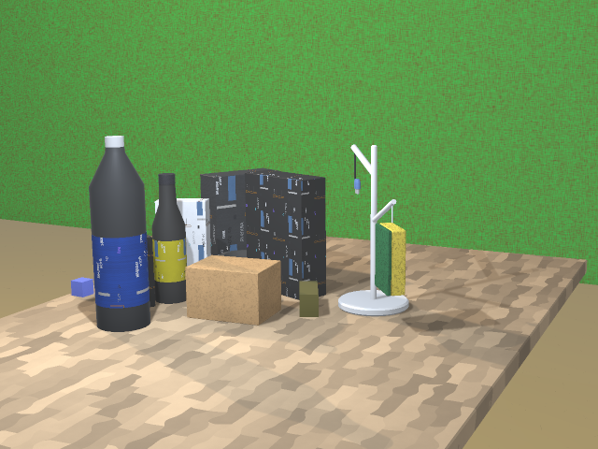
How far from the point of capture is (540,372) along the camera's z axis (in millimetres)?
3100

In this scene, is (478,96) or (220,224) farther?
(478,96)

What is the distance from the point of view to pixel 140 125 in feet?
18.127

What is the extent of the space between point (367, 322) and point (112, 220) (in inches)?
17.57

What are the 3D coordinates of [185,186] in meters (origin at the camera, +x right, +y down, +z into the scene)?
(-0.726, -0.242, 5.433)

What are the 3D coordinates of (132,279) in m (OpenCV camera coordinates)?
(-0.268, 0.088, 1.364)

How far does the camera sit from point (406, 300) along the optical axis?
1482 millimetres

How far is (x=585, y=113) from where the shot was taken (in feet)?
13.687

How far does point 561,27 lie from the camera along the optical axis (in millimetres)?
4158

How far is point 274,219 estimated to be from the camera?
1.564 m

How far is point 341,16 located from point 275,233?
11.038ft

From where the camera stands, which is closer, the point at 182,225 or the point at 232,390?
the point at 232,390

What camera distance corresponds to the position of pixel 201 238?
158.8 cm

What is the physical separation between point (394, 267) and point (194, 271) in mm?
339

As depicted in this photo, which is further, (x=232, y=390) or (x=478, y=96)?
(x=478, y=96)

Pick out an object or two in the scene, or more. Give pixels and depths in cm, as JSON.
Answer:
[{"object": "block", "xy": [82, 287], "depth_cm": 157.6}]

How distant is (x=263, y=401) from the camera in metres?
1.085

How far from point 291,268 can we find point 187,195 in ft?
13.007
